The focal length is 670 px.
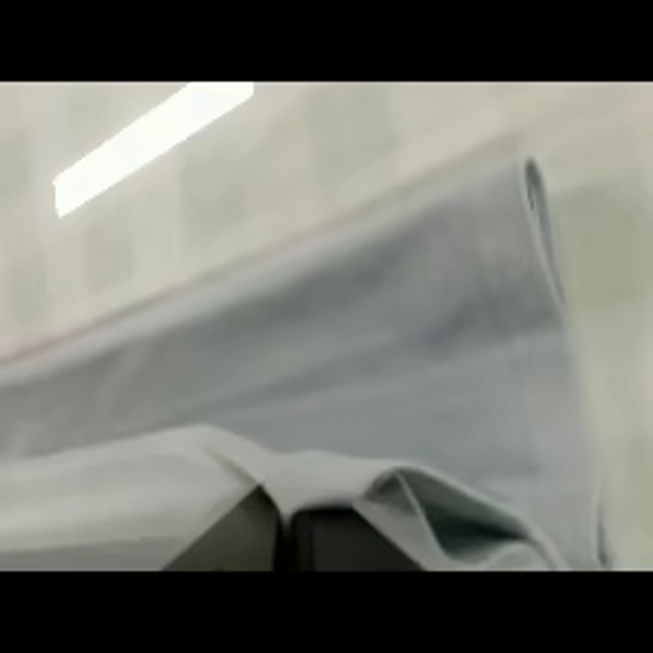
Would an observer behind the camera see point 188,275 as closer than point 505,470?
No

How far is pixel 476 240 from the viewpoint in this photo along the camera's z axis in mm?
249

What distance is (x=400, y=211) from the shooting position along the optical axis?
268 mm

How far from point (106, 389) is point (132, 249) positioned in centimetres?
7.9

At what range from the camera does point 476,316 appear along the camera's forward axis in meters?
0.25

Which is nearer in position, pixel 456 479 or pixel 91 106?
pixel 456 479

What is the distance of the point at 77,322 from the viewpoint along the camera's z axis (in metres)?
0.39

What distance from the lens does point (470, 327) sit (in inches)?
9.90

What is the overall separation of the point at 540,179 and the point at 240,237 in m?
0.14

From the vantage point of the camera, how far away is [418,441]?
0.863ft

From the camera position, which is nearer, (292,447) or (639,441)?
(639,441)

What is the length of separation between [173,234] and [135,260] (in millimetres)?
32

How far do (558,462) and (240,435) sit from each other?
0.14m

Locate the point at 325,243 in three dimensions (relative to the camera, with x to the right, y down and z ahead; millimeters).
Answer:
(18, -52, 289)

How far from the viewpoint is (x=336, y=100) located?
290mm

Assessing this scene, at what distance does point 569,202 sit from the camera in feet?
0.75

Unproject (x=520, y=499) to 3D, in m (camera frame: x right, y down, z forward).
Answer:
(0.084, 0.049, 0.237)

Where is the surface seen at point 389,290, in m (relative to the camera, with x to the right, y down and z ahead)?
(0.043, -0.029, 0.270)

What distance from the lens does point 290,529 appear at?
18.0cm

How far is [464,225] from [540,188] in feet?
0.10

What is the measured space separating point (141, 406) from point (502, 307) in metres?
0.20
